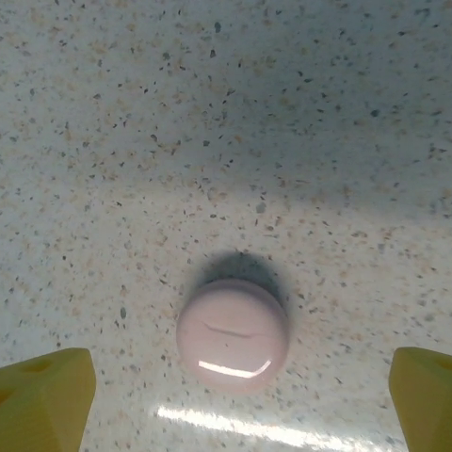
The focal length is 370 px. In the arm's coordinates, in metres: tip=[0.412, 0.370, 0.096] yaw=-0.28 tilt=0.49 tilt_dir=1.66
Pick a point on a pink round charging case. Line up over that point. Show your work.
Pink round charging case: at (231, 331)
Where the gripper would land: (268, 313)
Offset right in the picture ≈ -0.015 m
Offset up in the picture ≈ -0.007 m
Picture right, in the arm's axes = (cos(yaw), sin(yaw)) = (cos(-0.28), sin(-0.28)) = (0.961, -0.276)
Picture up, in the arm's axes = (-sin(yaw), cos(yaw)) = (0.276, 0.961)
Move = offset right · picture right + offset up · picture up = -0.015 · (0.961, -0.276) + (-0.007) · (0.276, 0.961) = (-0.016, -0.003) m
Goal = tip + move = (0.412, 0.370) + (-0.016, -0.003) = (0.396, 0.367) m
Length of the move = √((-0.016)² + (-0.003)²) = 0.016 m
Already lined up (within 0.02 m)? 0.016 < 0.02, so yes
